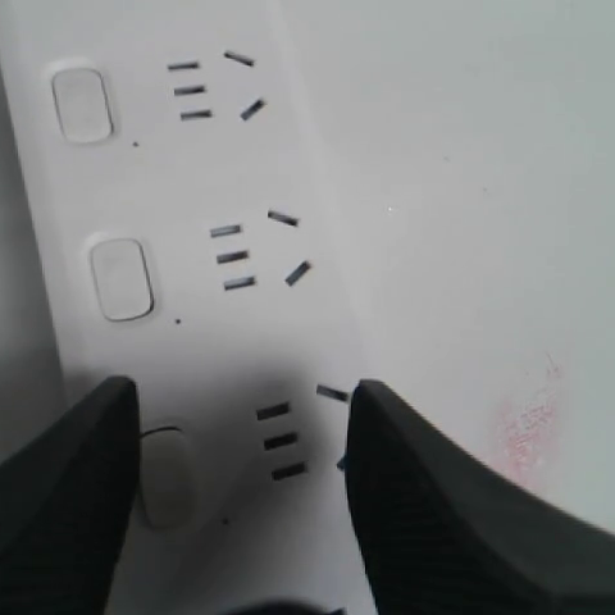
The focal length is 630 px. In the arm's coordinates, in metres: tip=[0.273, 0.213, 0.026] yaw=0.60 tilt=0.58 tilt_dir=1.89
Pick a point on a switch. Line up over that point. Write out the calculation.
Switch: pixel (163, 475)
Going straight down, the gripper lands at: (231, 453)
Error right in the picture ≈ -0.015 m
Error up in the picture ≈ -0.004 m
Picture right, in the arm's axes = (cos(yaw), sin(yaw)) = (cos(0.60), sin(0.60)) = (0.825, 0.565)
Picture up, in the arm's axes = (-sin(yaw), cos(yaw)) = (-0.565, 0.825)
Move = error right · picture right + error up · picture up = -0.015 · (0.825, 0.565) + (-0.004) · (-0.565, 0.825) = (-0.010, -0.012) m
Target = tip + move = (0.273, 0.213) + (-0.010, -0.012) = (0.263, 0.201) m
Distance to move = √((-0.010)² + (-0.012)²) = 0.016 m
Already lined up (within 0.02 m)? 0.016 < 0.02, so yes
